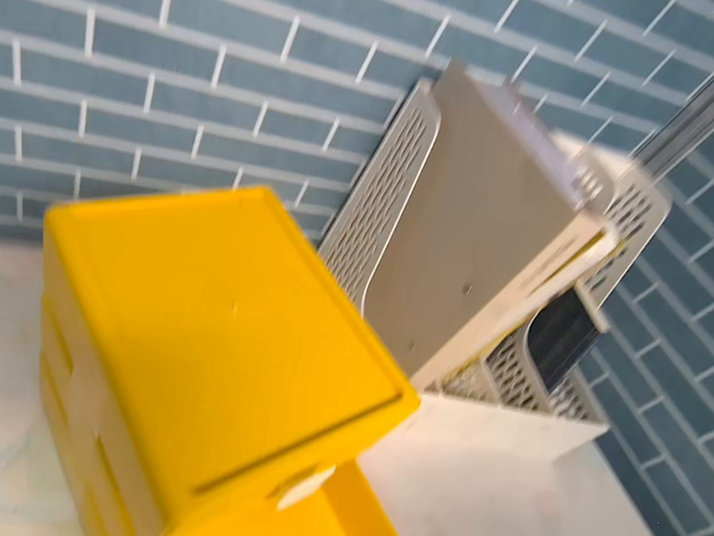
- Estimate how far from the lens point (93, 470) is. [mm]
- 284 millimeters
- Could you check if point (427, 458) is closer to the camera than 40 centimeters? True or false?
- False
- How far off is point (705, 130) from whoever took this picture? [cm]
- 78.9 centimeters
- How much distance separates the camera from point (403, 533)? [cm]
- 52.5 centimeters
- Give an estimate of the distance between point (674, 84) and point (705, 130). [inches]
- 3.1 inches
